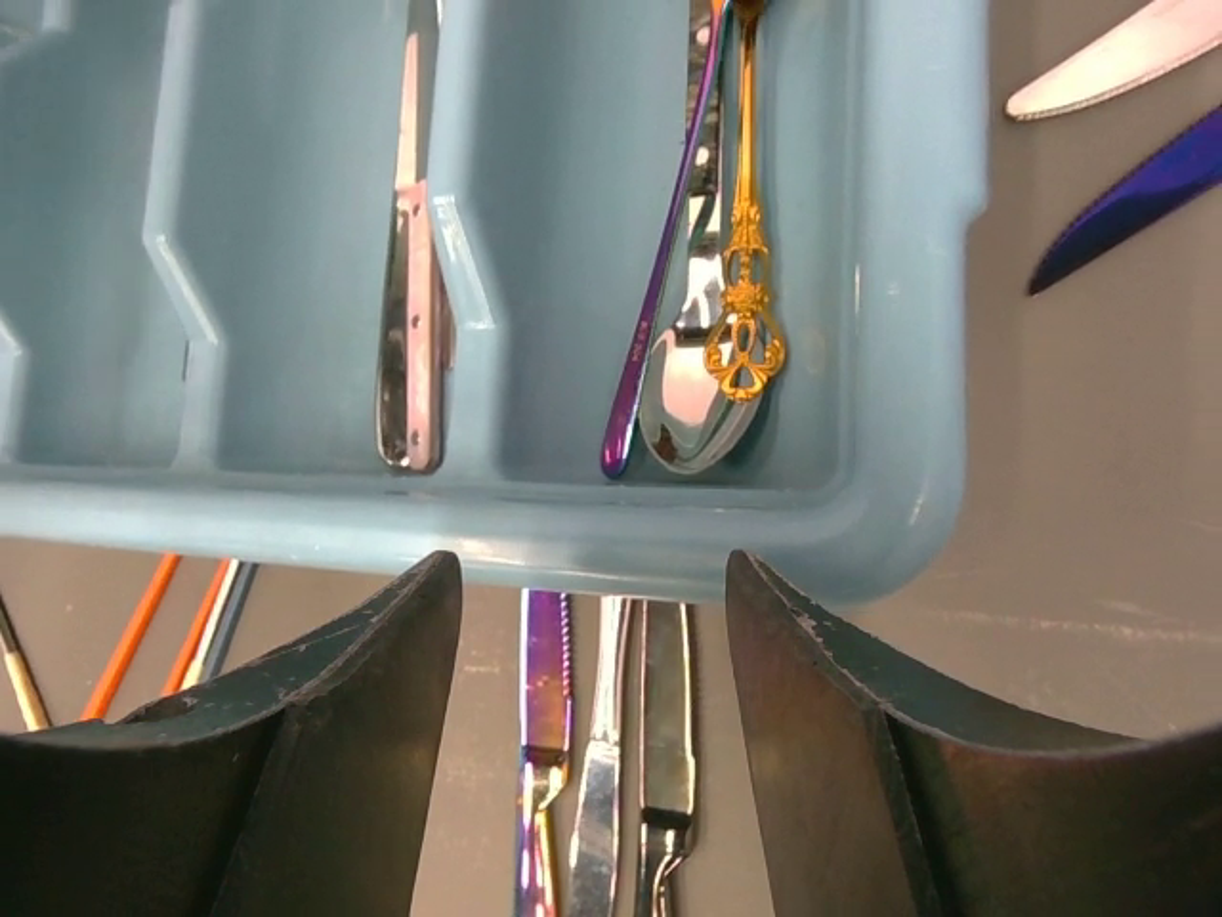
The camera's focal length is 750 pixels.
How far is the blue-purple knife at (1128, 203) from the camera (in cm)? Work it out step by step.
Actual span ≈ 1.5 cm
Edge pixels: (1114, 185), (1145, 226)
Span in the image = √((1145 - 1114)² + (226 - 185)²) = 51 px
Distance = focal length · actual span / span in the image = 750 · 1.5 / 51 = 22.1 cm
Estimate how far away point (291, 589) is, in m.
0.32
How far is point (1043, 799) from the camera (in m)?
0.05
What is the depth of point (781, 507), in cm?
16.4
